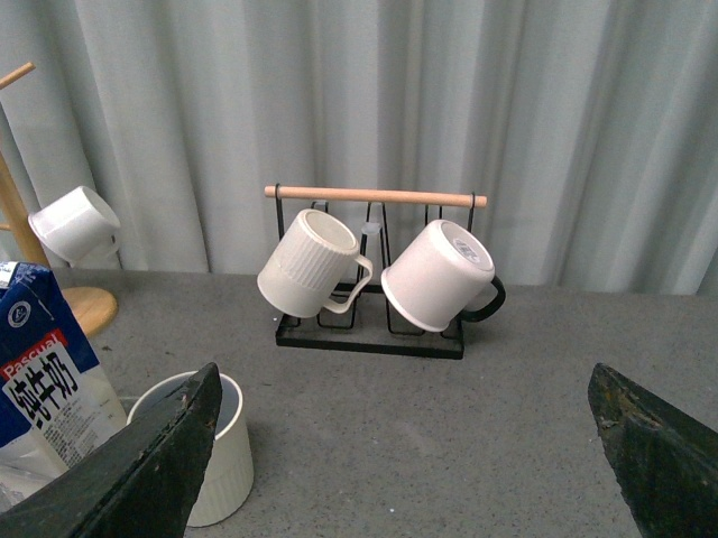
**Question:** Robot, how far are your fingertips from the smooth white mug at (318, 249)? Round it.
**Answer:** Approximately 14 in.

**Question:** Along the gripper's forward direction, how far do the fingertips have left to the wooden bar at (305, 193)? Round it.
**Answer:** Approximately 16 in.

**Question:** lateral delta fingertips to the wooden bar at (305, 193)
Round it.
**Answer:** Left 3 in.

